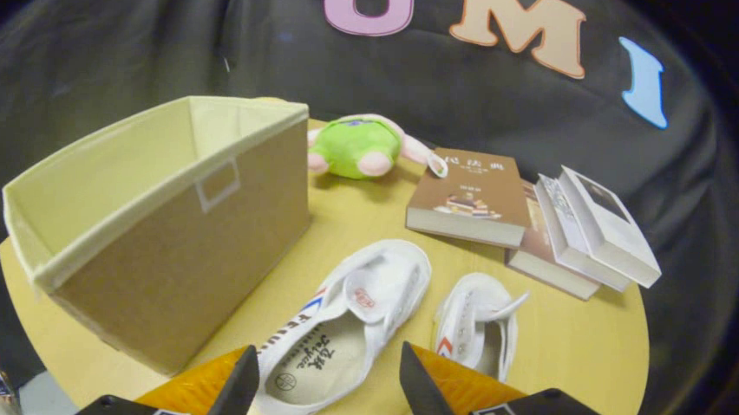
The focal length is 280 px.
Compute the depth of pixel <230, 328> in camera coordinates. Approx. 21.8 centimeters
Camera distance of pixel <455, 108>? Approx. 72.5 centimeters
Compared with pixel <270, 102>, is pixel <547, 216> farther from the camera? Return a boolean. True
